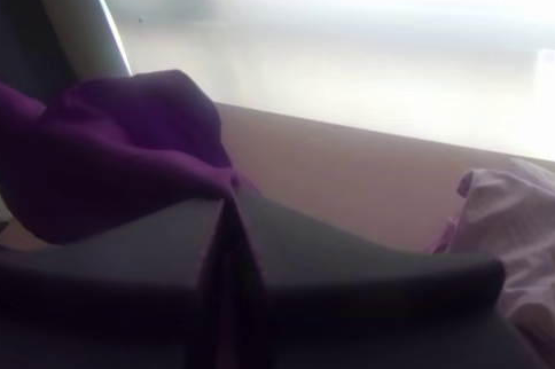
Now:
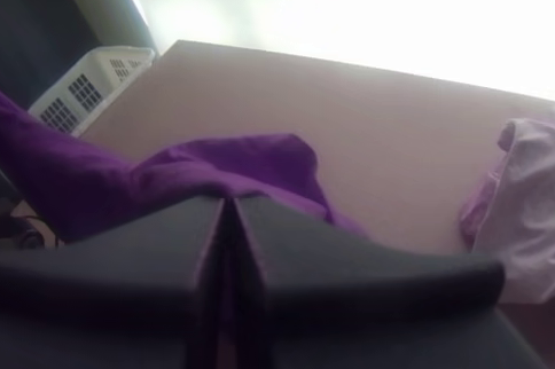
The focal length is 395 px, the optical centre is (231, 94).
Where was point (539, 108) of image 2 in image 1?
[498, 160]
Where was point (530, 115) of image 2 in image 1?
[489, 166]
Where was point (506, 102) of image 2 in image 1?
[467, 156]
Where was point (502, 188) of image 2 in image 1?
[460, 229]
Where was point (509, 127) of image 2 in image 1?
[468, 176]
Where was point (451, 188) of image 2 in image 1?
[414, 233]
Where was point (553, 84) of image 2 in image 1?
[516, 140]
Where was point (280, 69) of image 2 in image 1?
[258, 124]
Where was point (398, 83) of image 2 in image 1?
[368, 139]
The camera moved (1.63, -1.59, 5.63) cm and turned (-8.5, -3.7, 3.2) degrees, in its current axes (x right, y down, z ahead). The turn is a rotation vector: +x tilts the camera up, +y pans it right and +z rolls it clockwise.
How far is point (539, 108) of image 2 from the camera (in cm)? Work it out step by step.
Match in image 1: (498, 160)
Lens distortion: too large to triangulate
Estimated depth: about 52.3 cm
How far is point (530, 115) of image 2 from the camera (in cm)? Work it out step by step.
Match in image 1: (489, 166)
Lens distortion: too large to triangulate
Estimated depth: about 52.4 cm
